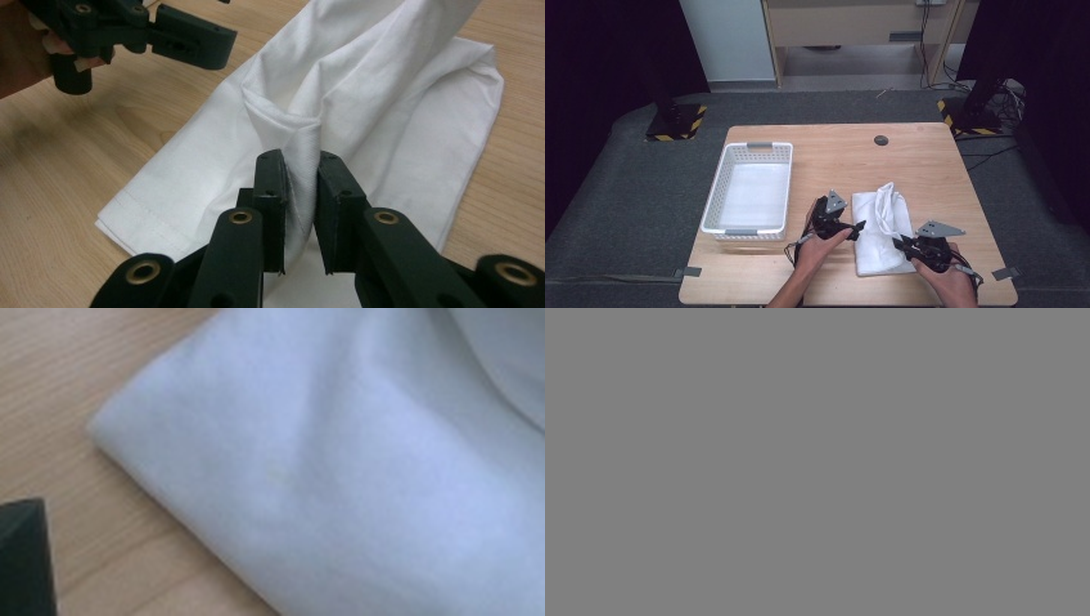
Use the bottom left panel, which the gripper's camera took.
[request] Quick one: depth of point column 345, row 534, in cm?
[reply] 13.2 cm.
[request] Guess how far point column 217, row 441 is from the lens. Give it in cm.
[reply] 14.8 cm.
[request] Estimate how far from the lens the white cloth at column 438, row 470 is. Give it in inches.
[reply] 5.3 in.
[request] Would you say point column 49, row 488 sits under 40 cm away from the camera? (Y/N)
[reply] Y.
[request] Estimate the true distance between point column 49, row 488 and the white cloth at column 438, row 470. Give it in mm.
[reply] 94 mm.
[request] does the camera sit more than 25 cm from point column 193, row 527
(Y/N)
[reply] N.
